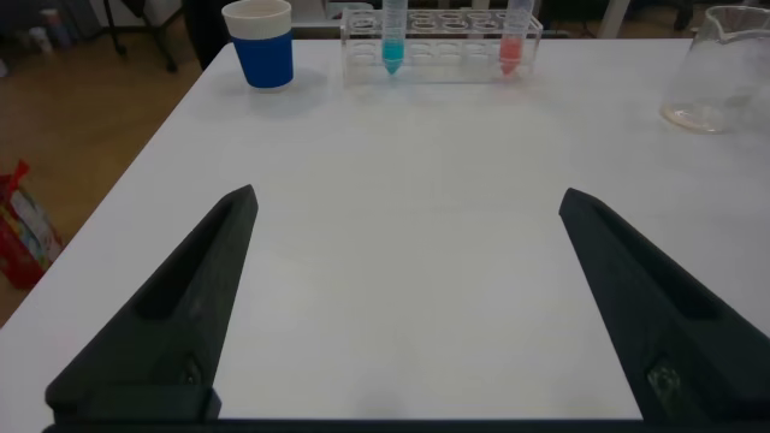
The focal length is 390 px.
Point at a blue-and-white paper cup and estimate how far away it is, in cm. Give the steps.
Pixel: (260, 31)
Edge pixels: (235, 46), (291, 44)
Size in pixels = √((291 − 235)² + (46 − 44)²) = 56 px
True size ≈ 6.4 cm
Distance from the camera = focal length × true size / size in pixels = 390 × 6.4 / 56 = 44.6 cm
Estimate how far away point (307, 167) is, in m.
0.375
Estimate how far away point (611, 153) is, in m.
0.393
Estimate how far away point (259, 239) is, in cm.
30.7
